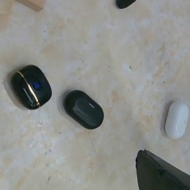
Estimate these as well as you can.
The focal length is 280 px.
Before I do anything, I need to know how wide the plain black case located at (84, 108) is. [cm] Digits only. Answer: 3.7
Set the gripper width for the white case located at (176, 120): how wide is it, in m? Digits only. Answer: 0.038
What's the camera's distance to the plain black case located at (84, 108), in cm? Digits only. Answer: 38.3
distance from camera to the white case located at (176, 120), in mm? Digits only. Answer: 483
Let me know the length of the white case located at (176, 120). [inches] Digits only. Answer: 2.6
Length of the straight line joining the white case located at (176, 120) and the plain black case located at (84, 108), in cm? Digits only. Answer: 19.7
